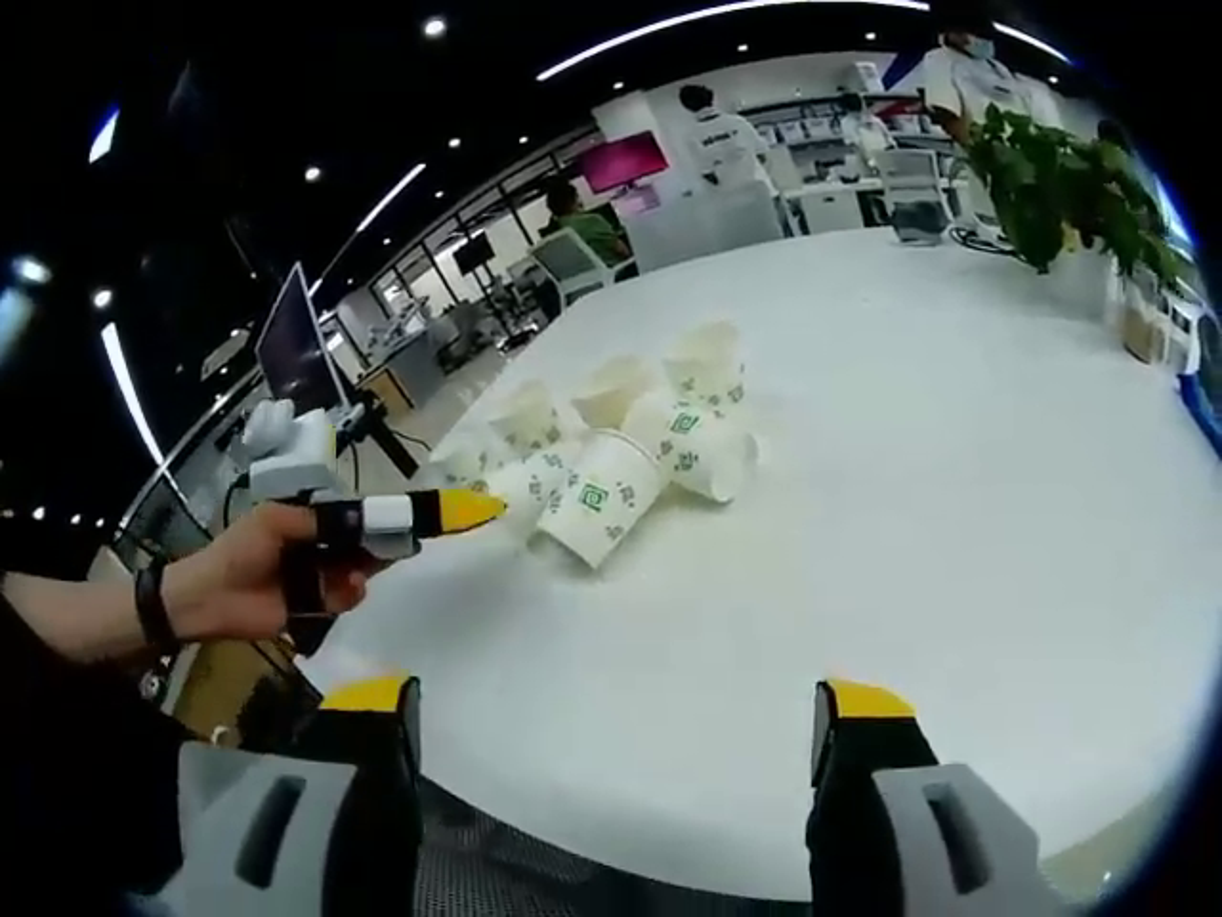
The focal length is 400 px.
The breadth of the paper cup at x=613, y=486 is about six centimetres.
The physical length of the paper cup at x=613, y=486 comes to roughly eight centimetres.
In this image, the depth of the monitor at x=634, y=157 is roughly two hundred eight centimetres.
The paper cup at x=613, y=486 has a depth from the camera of twenty-six centimetres.
